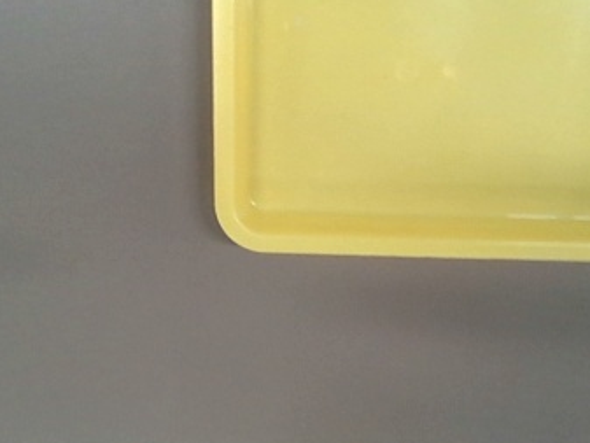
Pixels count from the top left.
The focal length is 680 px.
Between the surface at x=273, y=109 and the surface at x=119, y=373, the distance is 256 mm.
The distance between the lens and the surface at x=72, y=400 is 571 mm.
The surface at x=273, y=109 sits 502 mm from the camera.
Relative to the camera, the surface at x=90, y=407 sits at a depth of 572 mm.
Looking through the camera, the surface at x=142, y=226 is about 525 mm away.
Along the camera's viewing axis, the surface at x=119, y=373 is 562 mm out.
